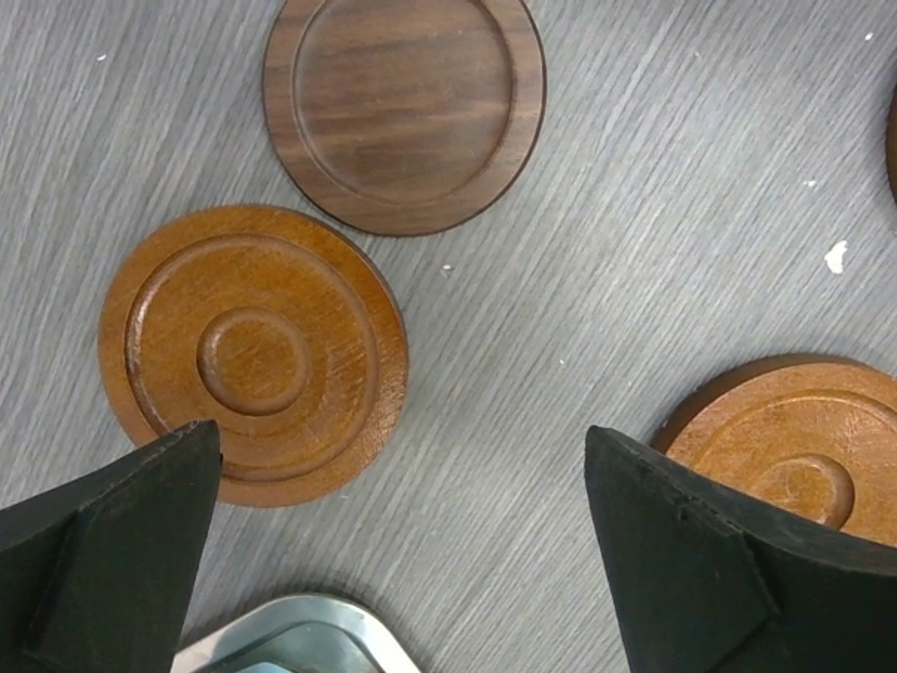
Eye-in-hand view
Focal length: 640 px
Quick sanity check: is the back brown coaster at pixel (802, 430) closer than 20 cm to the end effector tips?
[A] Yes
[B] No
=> A
